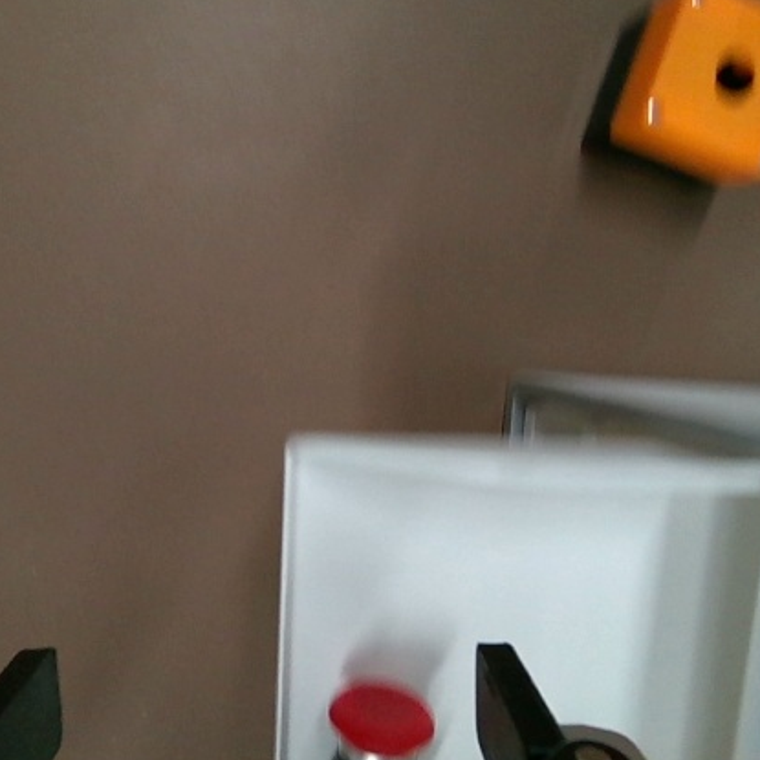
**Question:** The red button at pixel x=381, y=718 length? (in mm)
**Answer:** Around 36 mm

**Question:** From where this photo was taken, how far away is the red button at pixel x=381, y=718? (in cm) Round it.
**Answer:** Around 25 cm

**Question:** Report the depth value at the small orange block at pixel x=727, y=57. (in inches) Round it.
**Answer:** Around 14 in

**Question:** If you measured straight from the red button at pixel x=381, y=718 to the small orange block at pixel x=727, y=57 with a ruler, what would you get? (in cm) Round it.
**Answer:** Around 35 cm

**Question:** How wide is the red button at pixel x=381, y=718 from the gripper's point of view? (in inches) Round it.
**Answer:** Around 1 in

